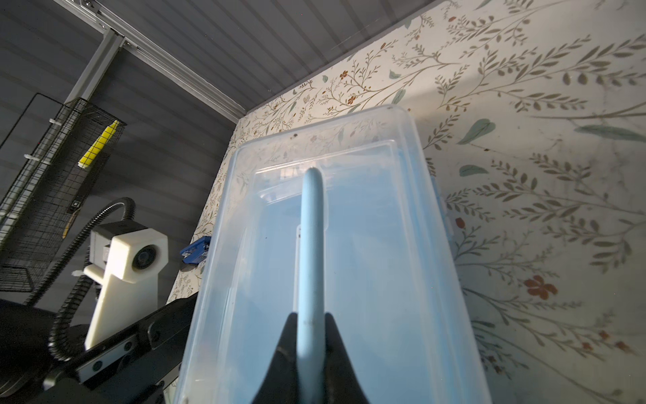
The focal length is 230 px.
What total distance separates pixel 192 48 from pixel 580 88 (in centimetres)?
74.8

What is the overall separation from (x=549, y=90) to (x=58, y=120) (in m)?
0.874

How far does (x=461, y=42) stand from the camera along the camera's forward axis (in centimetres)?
26.6

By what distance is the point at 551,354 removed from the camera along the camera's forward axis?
0.459 feet

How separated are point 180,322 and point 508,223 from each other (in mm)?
291

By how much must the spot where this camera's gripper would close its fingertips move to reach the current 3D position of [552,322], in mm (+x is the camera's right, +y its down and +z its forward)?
(155, 25, 50)

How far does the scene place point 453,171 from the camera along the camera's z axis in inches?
8.72

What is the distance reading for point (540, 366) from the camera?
0.142 meters

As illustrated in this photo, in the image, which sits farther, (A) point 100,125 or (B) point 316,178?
(A) point 100,125

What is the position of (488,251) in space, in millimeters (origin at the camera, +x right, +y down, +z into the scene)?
(141, 41, 180)

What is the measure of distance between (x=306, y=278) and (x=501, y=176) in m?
0.206

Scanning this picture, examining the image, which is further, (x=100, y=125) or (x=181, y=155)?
(x=181, y=155)

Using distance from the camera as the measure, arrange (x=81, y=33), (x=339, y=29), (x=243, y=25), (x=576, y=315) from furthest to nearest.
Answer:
(x=81, y=33), (x=243, y=25), (x=339, y=29), (x=576, y=315)

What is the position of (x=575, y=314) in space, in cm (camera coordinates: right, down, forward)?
(16.3, 6.8, 13.9)

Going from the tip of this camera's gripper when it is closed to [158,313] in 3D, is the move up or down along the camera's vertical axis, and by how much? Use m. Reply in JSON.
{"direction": "down", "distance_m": 0.047}

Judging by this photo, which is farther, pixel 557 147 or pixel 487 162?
pixel 487 162

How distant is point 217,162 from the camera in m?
0.810

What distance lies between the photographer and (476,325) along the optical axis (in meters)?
0.169

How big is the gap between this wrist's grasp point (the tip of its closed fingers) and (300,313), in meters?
0.029

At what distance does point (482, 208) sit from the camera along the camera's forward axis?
0.633ft

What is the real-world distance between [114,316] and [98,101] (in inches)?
26.29

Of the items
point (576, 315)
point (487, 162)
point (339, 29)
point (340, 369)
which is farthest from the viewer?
point (339, 29)

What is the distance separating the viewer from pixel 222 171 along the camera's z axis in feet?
2.412

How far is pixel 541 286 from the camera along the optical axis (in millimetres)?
153

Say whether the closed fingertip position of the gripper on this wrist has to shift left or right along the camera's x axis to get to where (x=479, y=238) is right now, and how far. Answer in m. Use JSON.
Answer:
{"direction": "right", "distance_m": 0.140}

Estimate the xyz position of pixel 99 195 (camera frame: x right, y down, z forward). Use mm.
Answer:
(-564, -5, 603)

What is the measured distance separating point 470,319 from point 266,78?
0.660 metres
